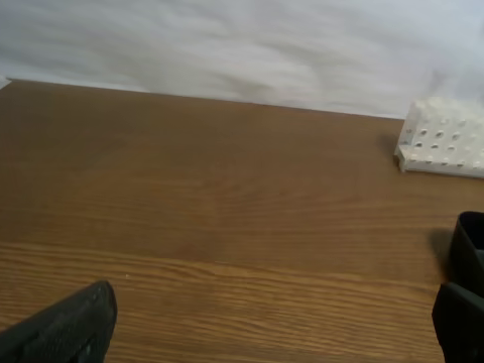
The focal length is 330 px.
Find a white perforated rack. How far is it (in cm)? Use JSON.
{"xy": [466, 139], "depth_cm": 42.5}
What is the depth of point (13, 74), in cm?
61.2
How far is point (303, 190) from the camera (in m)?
0.397
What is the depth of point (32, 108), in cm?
51.4
